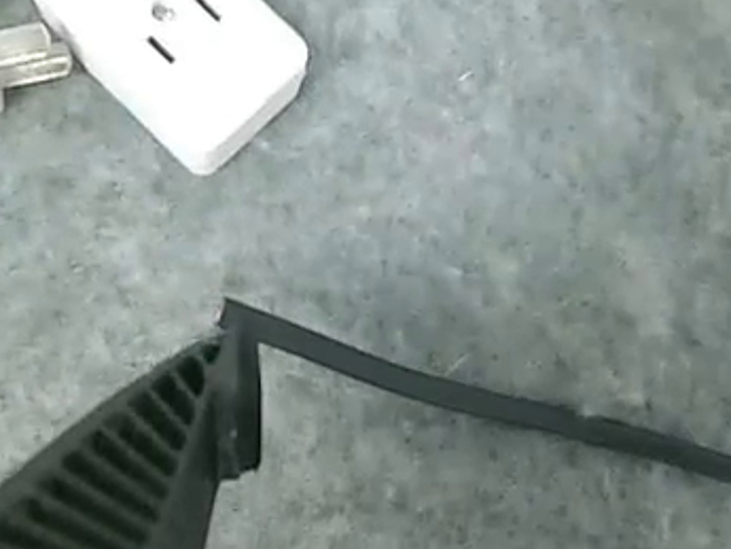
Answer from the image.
* **the point at [393, 221] distance from lens:** 19.8 cm.
* **range to the point at [725, 263]:** 21.0 cm.
* **far object the point at [645, 384] vs the point at [168, 18]:** The point at [645, 384].
* **deeper of the point at [278, 43] and the point at [501, 71]:** The point at [501, 71].
* **the point at [350, 397] z-depth:** 19.2 cm.
* **3D dist the point at [168, 18] to the point at [393, 221]:** 6.1 cm.
